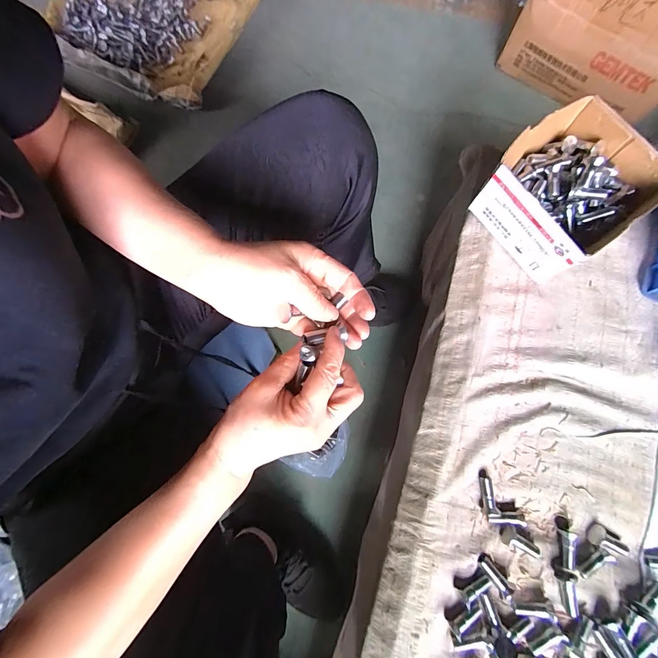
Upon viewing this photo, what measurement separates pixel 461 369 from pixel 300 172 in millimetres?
274

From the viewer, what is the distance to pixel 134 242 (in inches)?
10.80

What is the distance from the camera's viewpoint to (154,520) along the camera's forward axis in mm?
234

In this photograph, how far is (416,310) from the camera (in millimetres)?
693

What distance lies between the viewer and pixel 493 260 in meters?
0.42

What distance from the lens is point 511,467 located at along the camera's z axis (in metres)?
0.37

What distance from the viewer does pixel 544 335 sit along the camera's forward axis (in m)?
0.41

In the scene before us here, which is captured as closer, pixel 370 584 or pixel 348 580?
pixel 370 584

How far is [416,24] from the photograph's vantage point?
3.059ft

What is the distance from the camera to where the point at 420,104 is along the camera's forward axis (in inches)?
34.28

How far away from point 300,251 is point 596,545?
0.42 meters

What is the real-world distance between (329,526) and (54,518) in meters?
0.45

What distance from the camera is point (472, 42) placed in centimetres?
91.0

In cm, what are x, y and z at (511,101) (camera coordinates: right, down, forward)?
(45.0, -56.3, 84.9)

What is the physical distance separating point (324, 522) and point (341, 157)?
0.61 meters

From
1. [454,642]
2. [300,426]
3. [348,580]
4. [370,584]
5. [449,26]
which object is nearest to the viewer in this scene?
[300,426]

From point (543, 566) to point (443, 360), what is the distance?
0.23m

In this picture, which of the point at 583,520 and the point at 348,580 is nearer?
the point at 583,520

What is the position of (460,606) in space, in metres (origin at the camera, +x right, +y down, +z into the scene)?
(0.131, 0.276, 0.342)

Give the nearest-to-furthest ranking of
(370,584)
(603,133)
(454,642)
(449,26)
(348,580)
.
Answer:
(454,642) < (603,133) < (370,584) < (348,580) < (449,26)

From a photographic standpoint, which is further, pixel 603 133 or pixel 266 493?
pixel 266 493

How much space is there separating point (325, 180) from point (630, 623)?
1.711ft

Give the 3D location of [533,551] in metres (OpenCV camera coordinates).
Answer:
(0.207, 0.224, 0.346)
